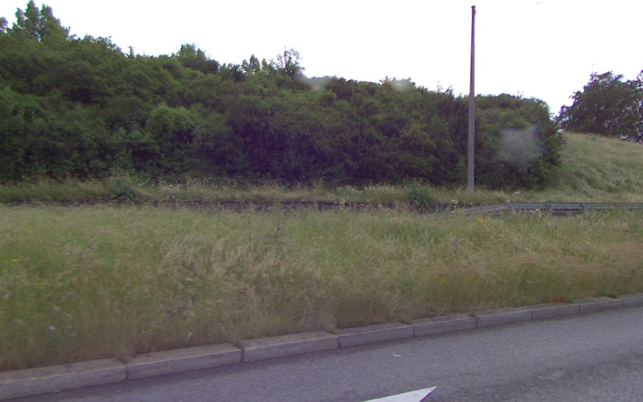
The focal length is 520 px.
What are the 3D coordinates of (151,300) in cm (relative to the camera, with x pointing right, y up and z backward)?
(-185, -104, -544)

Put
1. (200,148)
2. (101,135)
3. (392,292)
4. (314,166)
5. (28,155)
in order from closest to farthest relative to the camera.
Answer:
1. (392,292)
2. (28,155)
3. (101,135)
4. (200,148)
5. (314,166)

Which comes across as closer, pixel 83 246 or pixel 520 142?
pixel 83 246

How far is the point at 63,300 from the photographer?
4920 mm

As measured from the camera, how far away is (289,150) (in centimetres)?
2590

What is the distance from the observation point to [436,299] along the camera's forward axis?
718cm

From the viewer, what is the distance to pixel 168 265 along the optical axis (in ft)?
19.5

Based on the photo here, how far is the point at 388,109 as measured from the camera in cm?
3184

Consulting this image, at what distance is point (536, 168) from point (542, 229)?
2423cm

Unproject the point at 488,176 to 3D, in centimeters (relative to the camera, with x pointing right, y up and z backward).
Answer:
(1021, 141, -3288)

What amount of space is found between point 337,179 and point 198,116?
8010mm

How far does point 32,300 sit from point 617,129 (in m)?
73.8

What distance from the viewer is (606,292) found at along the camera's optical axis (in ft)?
29.5

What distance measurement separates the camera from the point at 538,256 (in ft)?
28.3

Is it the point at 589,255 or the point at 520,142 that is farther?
the point at 520,142

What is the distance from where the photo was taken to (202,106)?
2740cm

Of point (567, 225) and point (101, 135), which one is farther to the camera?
point (101, 135)

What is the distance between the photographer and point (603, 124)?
209 feet

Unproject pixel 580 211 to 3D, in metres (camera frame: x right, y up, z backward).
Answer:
(7.06, -0.29, -14.81)

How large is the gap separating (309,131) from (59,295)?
2248 centimetres

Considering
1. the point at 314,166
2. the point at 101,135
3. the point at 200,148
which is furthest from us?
the point at 314,166

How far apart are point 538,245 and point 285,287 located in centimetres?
562

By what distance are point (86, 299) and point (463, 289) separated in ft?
16.3
